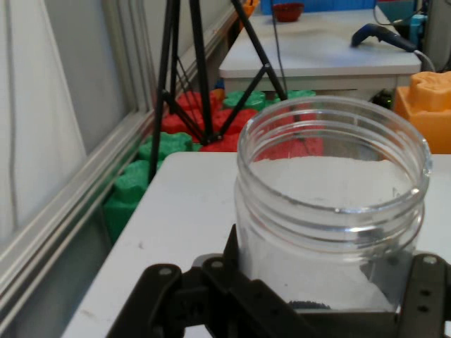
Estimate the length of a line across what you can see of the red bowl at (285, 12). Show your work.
Actual size ≈ 12.1 cm
Edge pixels: (274, 13), (302, 11)
Apparent size = √((302 − 274)² + (13 − 11)²) = 28 px
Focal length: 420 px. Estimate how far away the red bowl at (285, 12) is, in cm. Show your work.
Distance = focal length × actual size / apparent size = 420 × 12.1 / 28 = 181.5 cm
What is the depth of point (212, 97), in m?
1.268
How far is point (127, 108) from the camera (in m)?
1.129
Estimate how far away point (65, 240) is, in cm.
72.4
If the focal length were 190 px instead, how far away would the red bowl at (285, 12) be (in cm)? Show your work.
Distance = focal length × actual size / apparent size = 190 × 12.1 / 28 = 82.1 cm
